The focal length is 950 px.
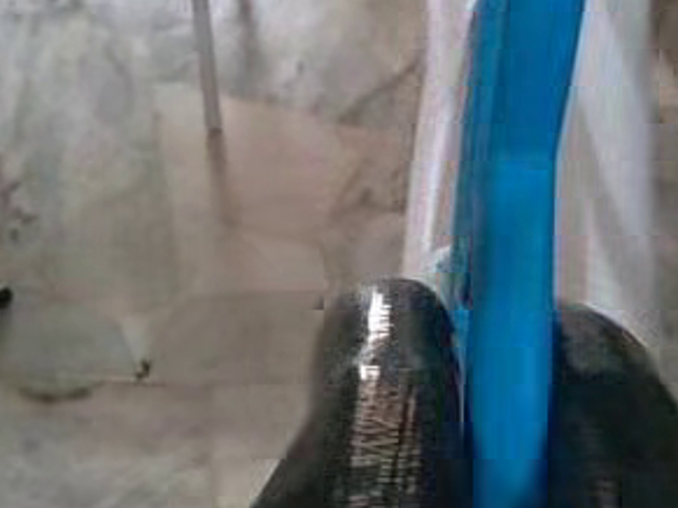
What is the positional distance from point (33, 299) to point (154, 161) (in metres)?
0.25

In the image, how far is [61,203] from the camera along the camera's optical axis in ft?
4.01

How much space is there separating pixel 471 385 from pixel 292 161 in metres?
1.19

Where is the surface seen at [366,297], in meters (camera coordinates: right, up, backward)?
(0.003, -0.004, -0.086)

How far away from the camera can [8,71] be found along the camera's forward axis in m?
1.41

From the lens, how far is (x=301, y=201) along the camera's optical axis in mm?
1200

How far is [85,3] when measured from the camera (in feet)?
4.96

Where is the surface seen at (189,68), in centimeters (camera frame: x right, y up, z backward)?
(-21.5, 26.9, -138.9)

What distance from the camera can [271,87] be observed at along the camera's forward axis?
135.1cm

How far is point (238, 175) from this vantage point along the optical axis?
123.5 cm

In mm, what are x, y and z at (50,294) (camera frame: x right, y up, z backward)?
(-337, -48, -1124)

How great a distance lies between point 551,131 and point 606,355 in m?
0.02

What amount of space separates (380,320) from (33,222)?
118.7 centimetres

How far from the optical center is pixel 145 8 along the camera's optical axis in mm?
1492

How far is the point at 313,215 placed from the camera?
46.59 inches

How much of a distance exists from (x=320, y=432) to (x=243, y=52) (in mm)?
1380

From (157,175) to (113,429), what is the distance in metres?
0.38

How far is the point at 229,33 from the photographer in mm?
1439
